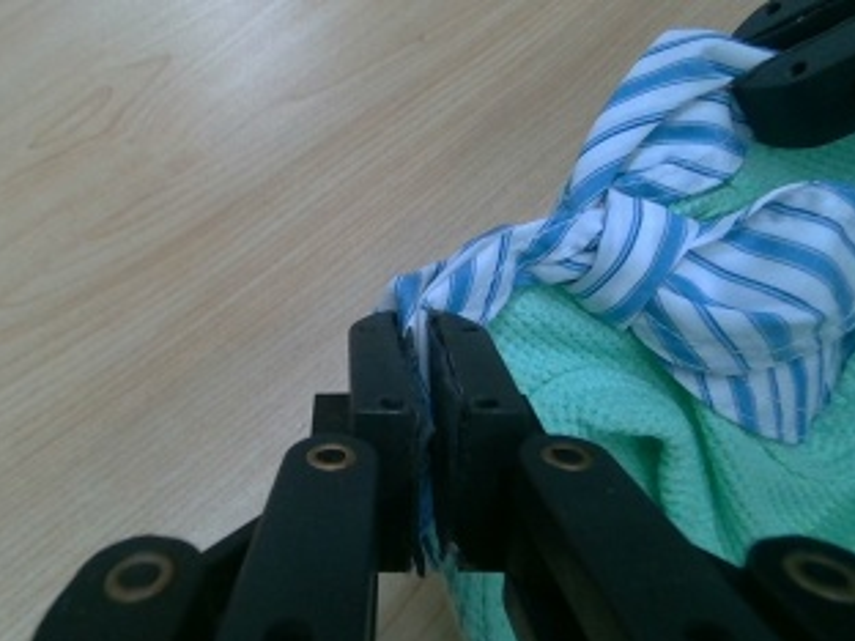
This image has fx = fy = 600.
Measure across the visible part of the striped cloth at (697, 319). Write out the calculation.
True span ≈ 6.4 cm
Opposite edges: (570, 179), (802, 435)
Apparent span = √((802 - 570)² + (435 - 179)²) = 345 px
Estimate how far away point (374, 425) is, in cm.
7.6
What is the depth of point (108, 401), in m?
0.164
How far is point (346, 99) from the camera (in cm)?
21.2
